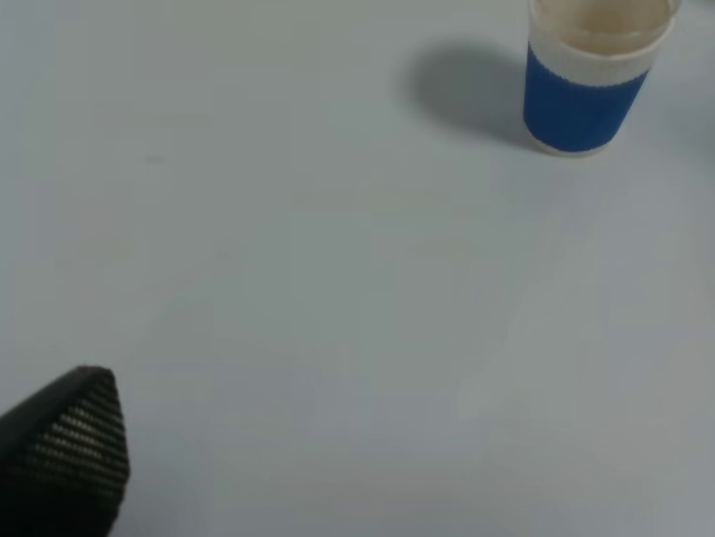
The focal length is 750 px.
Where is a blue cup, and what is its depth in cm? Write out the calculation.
Position in the image: (604, 0)
Edge pixels: (529, 47), (656, 55)
Size in pixels = sqrt((656 - 529)**2 + (55 - 47)**2) = 127 px
True size ~ 6.1 cm
Distance from the camera = focal length * true size / size in pixels = 750 * 6.1 / 127 = 36.0 cm
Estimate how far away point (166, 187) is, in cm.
42.5
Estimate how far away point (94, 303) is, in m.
0.378
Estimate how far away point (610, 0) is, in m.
0.386
